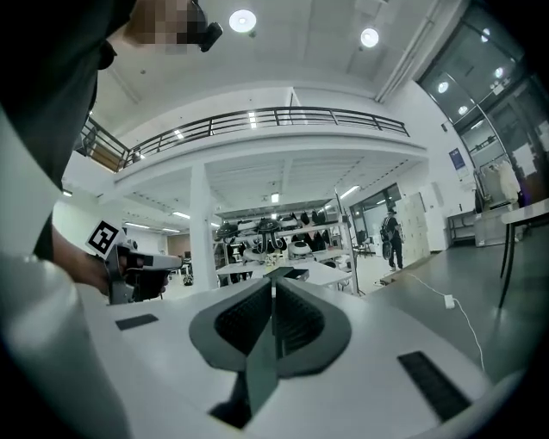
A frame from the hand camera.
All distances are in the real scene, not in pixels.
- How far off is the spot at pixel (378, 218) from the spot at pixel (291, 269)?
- 17.3 ft
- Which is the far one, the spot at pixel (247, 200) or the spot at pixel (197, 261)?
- The spot at pixel (247, 200)
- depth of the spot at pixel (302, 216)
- 7.8 ft
